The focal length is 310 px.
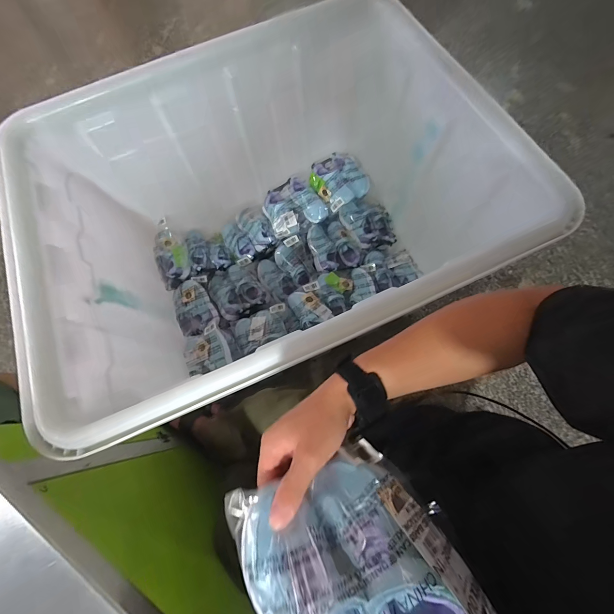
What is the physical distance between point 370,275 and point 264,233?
386 millimetres

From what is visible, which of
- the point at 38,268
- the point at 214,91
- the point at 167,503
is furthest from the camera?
the point at 214,91

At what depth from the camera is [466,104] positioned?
0.591 m

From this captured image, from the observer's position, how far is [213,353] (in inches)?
36.10

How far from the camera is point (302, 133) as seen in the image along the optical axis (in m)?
0.950

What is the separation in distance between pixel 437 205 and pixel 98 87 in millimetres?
852

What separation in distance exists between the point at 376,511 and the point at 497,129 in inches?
25.55

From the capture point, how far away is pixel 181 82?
709mm

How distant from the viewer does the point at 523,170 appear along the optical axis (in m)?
0.559

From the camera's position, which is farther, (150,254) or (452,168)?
(150,254)

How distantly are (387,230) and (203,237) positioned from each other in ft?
2.161

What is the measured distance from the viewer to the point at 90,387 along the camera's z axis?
22.37 inches

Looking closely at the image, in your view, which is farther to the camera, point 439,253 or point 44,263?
point 439,253

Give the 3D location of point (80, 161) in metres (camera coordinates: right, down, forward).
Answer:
(-0.576, -0.368, 0.769)

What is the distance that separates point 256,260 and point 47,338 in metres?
0.632

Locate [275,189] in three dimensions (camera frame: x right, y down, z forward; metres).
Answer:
(-0.112, -0.410, 1.071)

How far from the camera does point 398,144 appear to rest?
0.828 m

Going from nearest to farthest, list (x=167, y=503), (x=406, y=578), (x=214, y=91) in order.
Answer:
(x=406, y=578)
(x=167, y=503)
(x=214, y=91)

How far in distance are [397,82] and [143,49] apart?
177.9cm

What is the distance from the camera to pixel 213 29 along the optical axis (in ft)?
5.705

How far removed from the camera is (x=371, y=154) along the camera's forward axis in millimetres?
941

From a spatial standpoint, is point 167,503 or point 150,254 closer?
point 167,503

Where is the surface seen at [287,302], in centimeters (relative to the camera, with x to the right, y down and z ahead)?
(-6.3, -1.4, 99.8)
